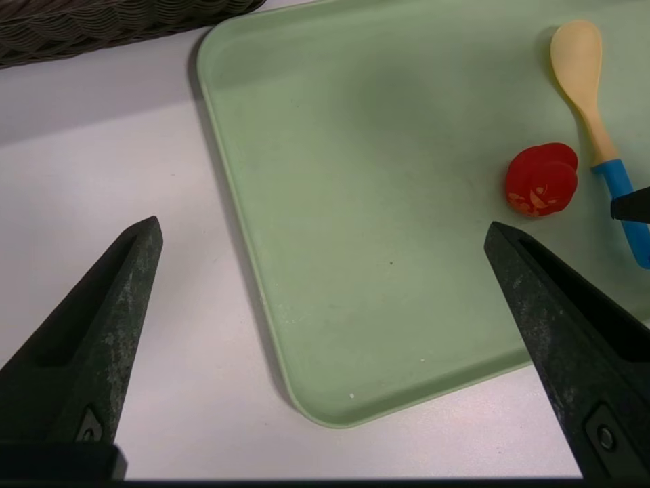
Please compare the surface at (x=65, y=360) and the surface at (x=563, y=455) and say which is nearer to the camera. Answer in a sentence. Between the surface at (x=65, y=360) and the surface at (x=563, y=455), the lens is nearest to the surface at (x=65, y=360).
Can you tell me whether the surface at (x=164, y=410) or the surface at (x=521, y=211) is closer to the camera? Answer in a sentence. Of the surface at (x=521, y=211) and the surface at (x=164, y=410), the one nearer the lens is the surface at (x=164, y=410).
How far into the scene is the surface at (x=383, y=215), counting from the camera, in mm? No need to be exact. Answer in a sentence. The depth of the surface at (x=383, y=215) is 293 millimetres.
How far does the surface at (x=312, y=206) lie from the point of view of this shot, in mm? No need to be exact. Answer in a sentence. The surface at (x=312, y=206) appears at a camera distance of 285 millimetres.
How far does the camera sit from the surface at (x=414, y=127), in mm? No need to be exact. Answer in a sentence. Relative to the camera, the surface at (x=414, y=127) sits at a depth of 305 millimetres.
